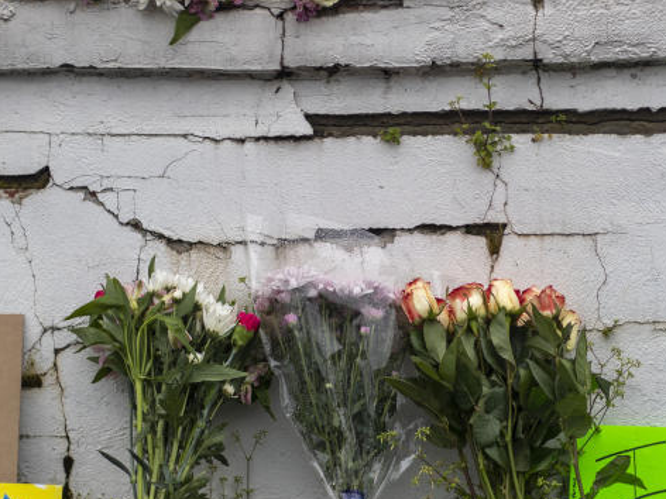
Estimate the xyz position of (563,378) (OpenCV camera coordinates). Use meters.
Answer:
(0.54, 0.30, 2.53)

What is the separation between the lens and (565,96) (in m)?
3.01

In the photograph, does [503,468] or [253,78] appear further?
[253,78]

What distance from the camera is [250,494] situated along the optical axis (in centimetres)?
301

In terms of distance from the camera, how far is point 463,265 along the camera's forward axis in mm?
3019

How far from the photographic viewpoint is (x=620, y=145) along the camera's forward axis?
118 inches

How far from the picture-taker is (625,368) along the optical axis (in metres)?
2.96

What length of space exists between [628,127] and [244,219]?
43.6 inches

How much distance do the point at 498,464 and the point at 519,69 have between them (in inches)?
43.7

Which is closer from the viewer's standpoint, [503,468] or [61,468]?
[503,468]

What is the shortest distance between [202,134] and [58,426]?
0.90 m

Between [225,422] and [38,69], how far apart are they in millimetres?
1120

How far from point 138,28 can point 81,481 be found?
1.26 meters

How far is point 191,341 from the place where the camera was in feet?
9.21

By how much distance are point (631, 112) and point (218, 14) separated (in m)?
1.19

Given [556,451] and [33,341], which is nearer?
[556,451]

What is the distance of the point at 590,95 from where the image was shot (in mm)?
3006

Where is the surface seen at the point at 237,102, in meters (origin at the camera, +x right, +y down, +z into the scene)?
(-0.27, -0.42, 3.11)

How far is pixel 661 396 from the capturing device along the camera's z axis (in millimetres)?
2942

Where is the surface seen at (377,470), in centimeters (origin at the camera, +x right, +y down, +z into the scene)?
(11, 57, 279)

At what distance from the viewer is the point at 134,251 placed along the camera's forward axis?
10.2 feet
